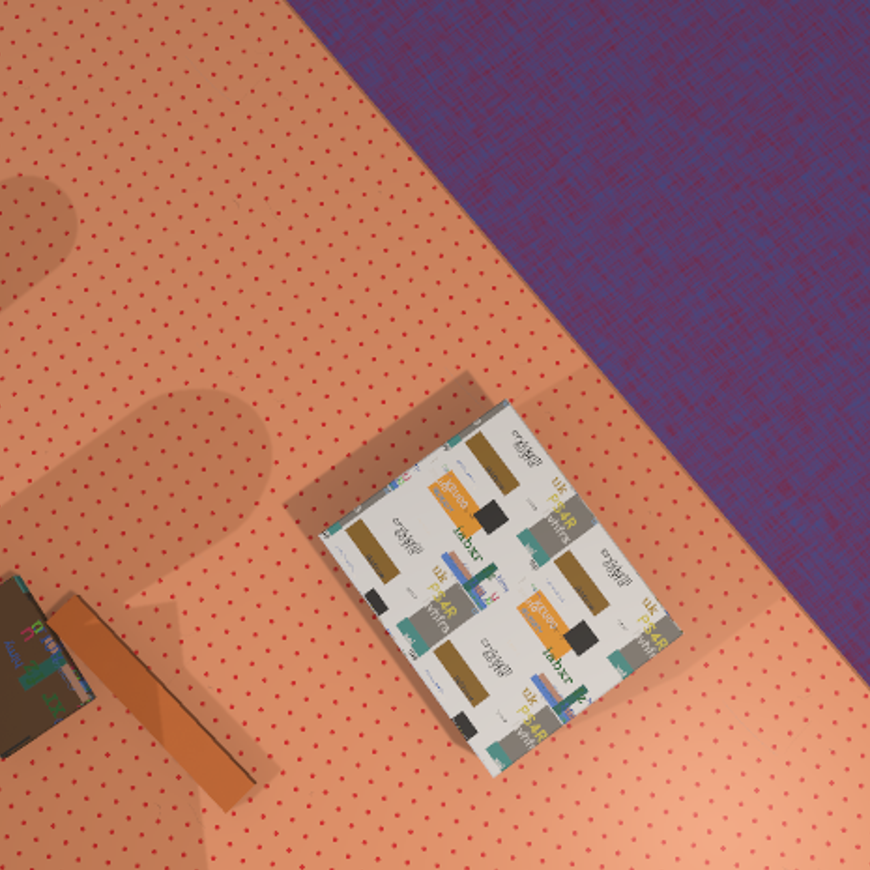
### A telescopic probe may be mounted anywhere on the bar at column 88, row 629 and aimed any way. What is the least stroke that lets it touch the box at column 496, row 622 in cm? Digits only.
10

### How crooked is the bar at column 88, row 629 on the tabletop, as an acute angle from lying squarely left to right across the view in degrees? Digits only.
45

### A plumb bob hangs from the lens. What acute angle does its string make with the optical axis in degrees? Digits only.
9

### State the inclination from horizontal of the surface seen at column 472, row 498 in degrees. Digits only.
0

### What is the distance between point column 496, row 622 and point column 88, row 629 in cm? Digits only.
20

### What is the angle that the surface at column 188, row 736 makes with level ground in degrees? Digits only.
0

